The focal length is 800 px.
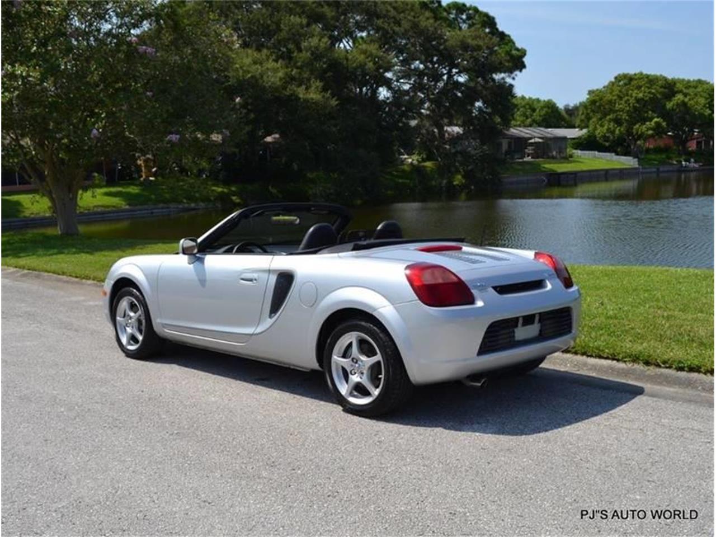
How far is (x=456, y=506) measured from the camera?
12.8 feet

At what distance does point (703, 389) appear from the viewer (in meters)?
5.86

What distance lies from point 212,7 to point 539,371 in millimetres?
42537

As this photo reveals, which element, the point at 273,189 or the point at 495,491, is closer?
the point at 495,491

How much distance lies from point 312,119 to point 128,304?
37728 millimetres

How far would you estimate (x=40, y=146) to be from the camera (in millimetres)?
23344

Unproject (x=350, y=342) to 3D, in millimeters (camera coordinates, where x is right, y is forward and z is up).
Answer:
(-51, 5441, -498)

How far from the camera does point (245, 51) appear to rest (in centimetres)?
4381

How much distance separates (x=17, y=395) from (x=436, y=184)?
5236 cm

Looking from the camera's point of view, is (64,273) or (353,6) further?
(353,6)

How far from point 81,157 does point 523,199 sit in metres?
27.9

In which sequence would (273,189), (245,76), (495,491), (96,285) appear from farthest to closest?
(273,189)
(245,76)
(96,285)
(495,491)

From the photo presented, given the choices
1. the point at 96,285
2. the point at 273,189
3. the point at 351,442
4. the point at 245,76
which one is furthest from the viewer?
the point at 273,189

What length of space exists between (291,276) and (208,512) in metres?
2.28

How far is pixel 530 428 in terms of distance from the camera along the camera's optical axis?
16.6 ft

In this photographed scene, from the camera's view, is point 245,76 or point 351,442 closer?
point 351,442

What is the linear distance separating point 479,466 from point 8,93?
19.1 metres

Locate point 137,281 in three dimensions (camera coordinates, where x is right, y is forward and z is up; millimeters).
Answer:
(-1992, 7250, -119)

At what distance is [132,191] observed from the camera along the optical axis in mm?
45281

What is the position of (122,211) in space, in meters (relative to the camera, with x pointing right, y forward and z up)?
(-12.09, 41.28, 2.95)

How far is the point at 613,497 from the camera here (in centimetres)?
396

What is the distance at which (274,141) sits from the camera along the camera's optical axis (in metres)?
47.6

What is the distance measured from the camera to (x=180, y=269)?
6832 mm
